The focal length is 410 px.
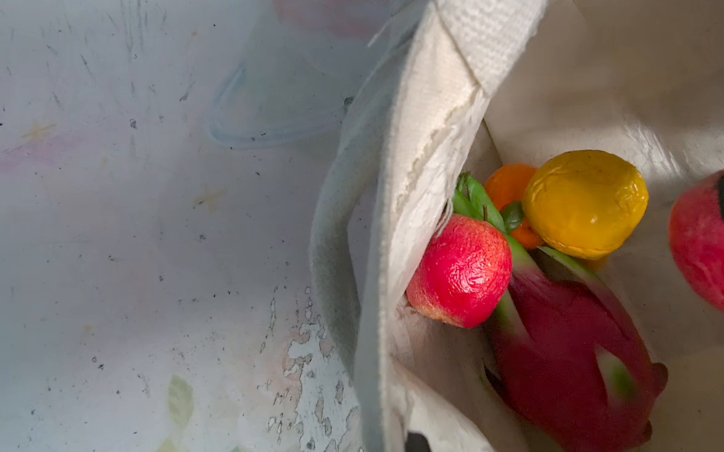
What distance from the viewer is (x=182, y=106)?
0.348 metres

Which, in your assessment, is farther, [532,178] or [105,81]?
[105,81]

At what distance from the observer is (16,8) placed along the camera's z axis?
1.181 ft

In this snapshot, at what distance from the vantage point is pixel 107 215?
322mm

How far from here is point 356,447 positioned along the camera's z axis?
0.291m

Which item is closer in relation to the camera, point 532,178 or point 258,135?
point 532,178

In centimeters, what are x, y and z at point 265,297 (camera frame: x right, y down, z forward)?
(-6.8, 4.8, 31.3)

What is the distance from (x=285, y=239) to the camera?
325mm

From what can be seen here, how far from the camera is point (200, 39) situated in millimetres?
366

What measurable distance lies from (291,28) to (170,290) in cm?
22.9

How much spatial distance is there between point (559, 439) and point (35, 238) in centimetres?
35.7

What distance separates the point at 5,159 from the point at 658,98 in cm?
45.7

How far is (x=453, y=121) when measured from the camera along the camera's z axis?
0.316 ft

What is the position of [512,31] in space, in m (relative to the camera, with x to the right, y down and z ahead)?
(0.036, -0.043, 0.093)

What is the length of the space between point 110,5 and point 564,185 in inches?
15.29

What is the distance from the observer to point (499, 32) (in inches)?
3.59

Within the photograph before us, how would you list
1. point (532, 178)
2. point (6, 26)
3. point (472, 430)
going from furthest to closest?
1. point (6, 26)
2. point (532, 178)
3. point (472, 430)

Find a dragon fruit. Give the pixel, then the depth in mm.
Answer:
(572, 359), 200 mm
